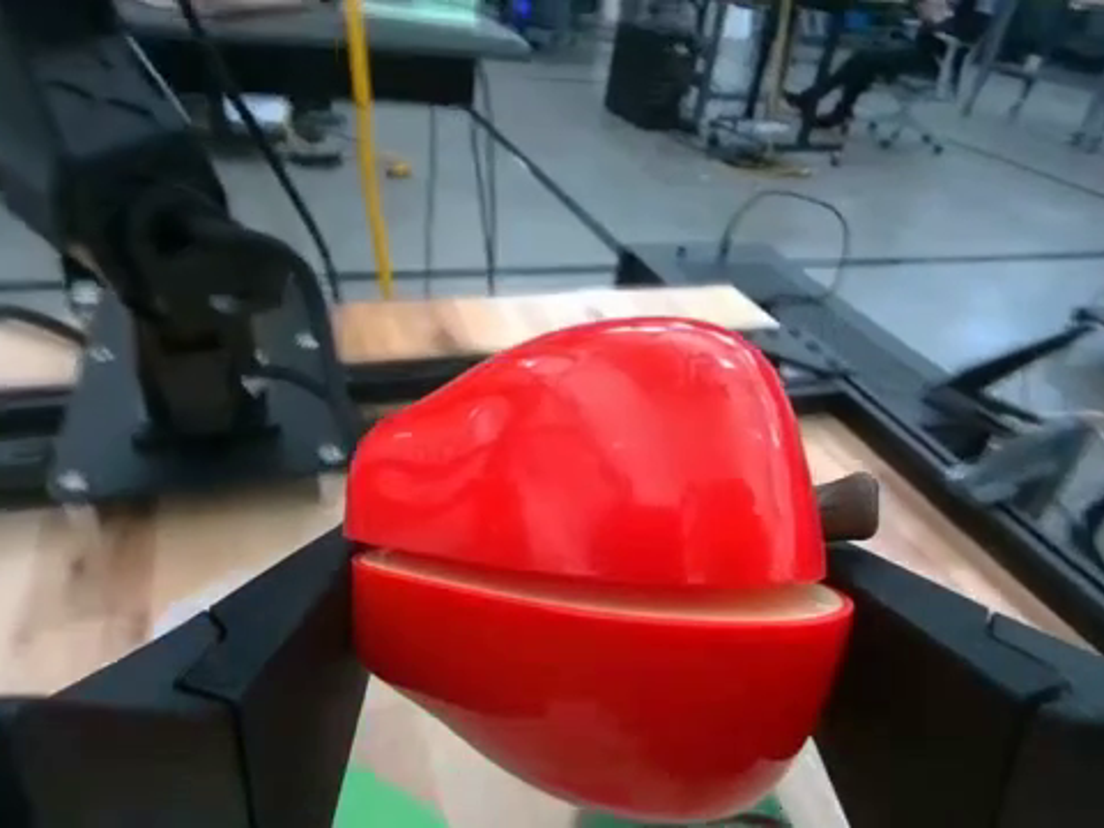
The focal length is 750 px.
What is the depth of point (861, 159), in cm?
410.4
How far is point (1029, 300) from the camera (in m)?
2.740
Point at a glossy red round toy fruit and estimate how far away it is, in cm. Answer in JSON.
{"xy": [596, 610], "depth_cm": 7.6}
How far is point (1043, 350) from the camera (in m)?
0.776
